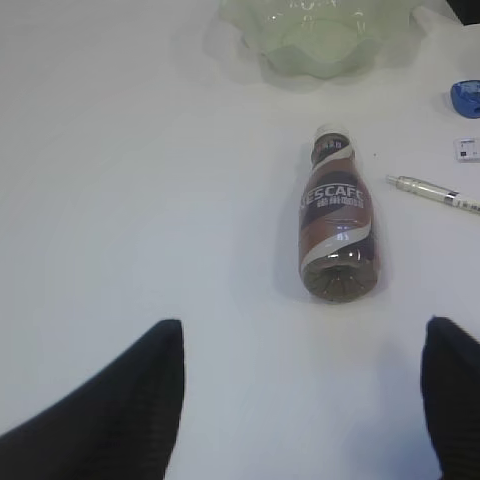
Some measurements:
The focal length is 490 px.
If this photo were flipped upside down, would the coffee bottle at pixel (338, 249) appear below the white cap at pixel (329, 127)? No
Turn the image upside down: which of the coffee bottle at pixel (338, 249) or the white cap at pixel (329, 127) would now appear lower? The white cap
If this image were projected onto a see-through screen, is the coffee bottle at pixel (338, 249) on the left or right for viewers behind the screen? Left
